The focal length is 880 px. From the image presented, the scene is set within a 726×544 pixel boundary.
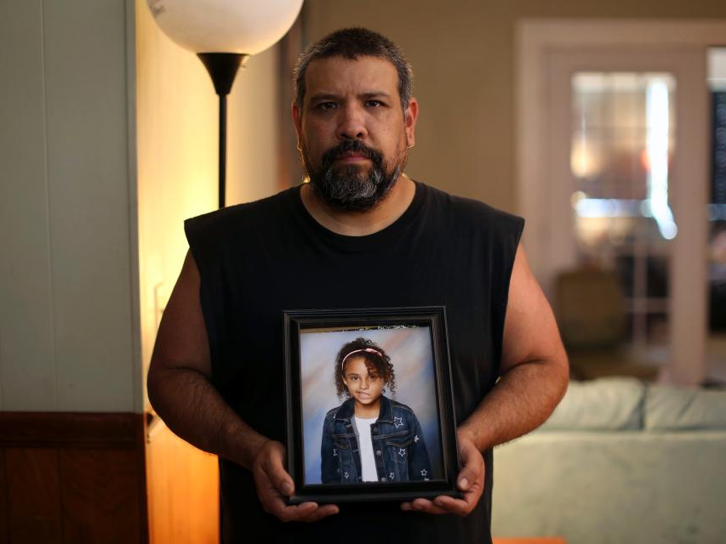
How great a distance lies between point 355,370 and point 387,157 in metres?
0.34

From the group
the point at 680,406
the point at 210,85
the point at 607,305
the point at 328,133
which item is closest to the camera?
the point at 328,133

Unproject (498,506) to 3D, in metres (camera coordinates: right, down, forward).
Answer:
(0.38, 0.65, 2.44)

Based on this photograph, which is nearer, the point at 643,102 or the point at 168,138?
the point at 168,138

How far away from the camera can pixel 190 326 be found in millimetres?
1392

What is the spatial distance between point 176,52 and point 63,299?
0.74 metres

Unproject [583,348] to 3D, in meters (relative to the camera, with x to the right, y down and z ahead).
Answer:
(1.29, 0.45, 5.12)

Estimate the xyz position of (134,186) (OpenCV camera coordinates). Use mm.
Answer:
(-468, -175, 1799)

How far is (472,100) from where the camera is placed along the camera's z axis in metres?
5.20

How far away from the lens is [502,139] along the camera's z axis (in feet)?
17.2

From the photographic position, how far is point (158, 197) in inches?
78.6

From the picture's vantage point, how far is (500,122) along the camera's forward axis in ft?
17.1

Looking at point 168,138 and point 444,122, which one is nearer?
point 168,138

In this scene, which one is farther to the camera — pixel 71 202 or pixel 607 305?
pixel 607 305

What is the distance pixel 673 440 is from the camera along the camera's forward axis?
235 cm

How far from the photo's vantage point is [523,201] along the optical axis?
17.3ft

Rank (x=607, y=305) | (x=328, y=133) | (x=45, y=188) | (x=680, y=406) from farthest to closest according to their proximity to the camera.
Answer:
1. (x=607, y=305)
2. (x=680, y=406)
3. (x=45, y=188)
4. (x=328, y=133)

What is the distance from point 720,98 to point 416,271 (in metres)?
9.84

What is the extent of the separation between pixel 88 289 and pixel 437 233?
0.81 m

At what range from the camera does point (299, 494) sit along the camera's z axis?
3.85 feet

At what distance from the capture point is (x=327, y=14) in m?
5.12

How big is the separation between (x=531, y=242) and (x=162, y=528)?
12.2 feet

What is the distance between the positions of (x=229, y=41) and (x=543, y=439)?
1.32 metres
